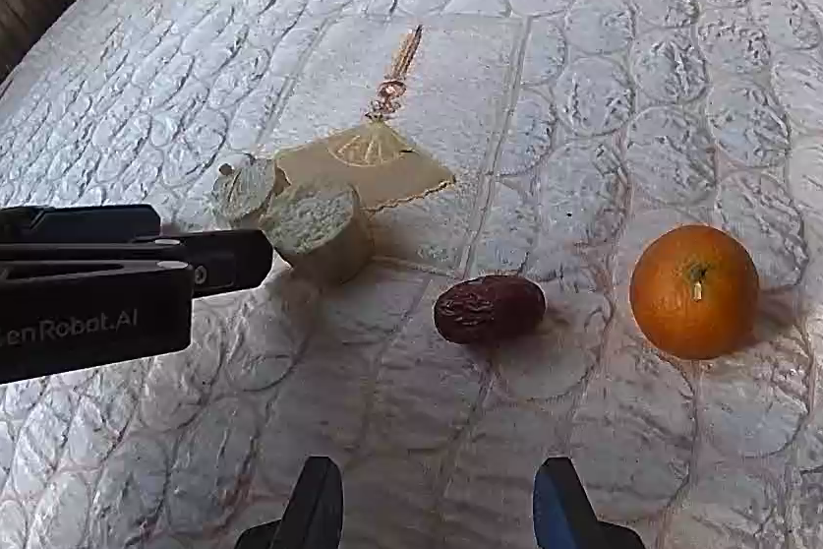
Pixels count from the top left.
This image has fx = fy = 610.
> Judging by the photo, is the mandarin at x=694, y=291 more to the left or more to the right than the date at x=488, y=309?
Right
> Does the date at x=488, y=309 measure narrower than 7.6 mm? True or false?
False
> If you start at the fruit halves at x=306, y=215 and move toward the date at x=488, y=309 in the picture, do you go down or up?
Down
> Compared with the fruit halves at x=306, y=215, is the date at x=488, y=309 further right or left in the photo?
Right
